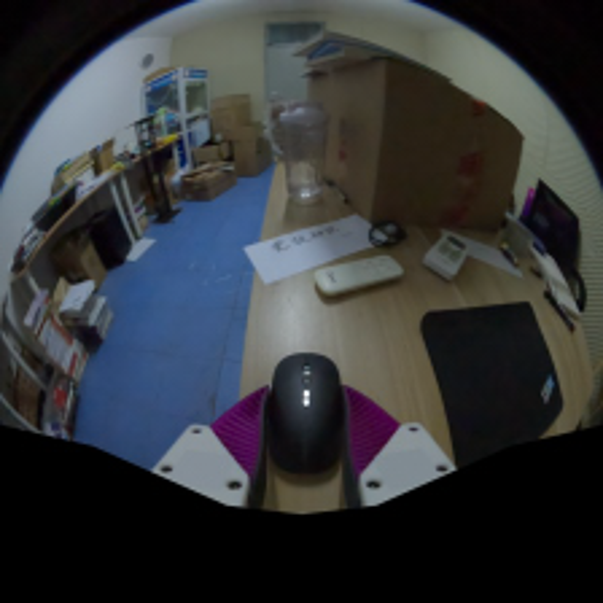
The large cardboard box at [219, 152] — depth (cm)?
around 226.9 cm
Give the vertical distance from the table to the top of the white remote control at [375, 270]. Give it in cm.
around 1.5 cm
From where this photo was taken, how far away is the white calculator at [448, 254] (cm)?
around 31.0 cm
